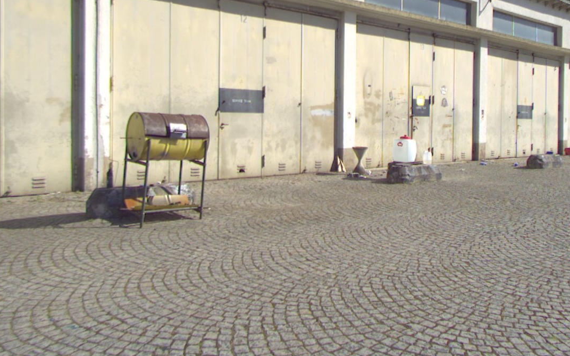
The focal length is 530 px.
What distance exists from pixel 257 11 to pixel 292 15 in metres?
0.96

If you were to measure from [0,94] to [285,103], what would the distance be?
554 centimetres

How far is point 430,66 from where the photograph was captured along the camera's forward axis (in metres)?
14.6

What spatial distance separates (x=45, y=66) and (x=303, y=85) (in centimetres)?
541

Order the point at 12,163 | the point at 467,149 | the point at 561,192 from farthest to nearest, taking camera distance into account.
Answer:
the point at 467,149, the point at 561,192, the point at 12,163

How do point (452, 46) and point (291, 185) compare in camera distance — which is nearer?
point (291, 185)

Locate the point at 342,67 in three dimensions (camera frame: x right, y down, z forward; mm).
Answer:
(1387, -2551, 12433)

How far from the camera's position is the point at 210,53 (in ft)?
33.7

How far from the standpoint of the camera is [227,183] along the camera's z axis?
10.1 meters

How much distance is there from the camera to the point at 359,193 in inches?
363

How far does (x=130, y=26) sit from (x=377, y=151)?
695 centimetres

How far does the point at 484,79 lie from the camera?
16119 millimetres

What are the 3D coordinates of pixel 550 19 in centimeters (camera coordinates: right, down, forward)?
(984, -563, 1880)

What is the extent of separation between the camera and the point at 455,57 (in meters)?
15.3

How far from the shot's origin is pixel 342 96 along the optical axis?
12.5 meters

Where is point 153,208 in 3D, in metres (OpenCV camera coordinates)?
(-1.59, 0.34, 6.52)

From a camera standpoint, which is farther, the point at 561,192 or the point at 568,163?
the point at 568,163

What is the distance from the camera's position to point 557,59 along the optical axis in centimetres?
1945

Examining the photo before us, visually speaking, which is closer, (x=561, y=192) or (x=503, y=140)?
(x=561, y=192)

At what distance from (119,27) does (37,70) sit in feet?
5.06

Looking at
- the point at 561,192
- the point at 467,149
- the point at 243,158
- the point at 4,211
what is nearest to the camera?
the point at 4,211

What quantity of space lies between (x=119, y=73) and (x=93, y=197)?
3108 mm

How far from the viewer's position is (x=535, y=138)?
18703mm
